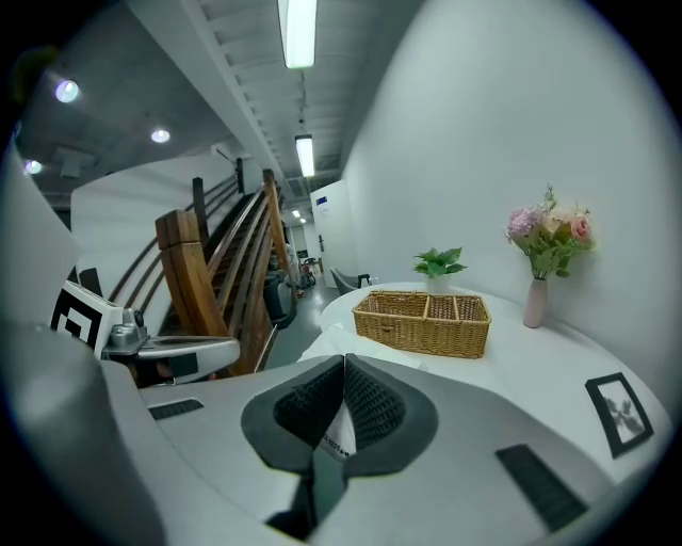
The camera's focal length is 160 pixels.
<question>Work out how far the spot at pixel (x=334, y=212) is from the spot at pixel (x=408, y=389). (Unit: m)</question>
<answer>3.240</answer>
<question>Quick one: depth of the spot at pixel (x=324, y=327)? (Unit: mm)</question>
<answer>514</answer>
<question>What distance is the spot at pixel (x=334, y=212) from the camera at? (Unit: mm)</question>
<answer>3031</answer>
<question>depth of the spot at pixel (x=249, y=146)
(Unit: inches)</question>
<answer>64.5</answer>
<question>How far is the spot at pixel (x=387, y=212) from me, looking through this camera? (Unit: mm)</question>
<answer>1344</answer>
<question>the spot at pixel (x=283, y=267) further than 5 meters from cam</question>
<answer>no</answer>
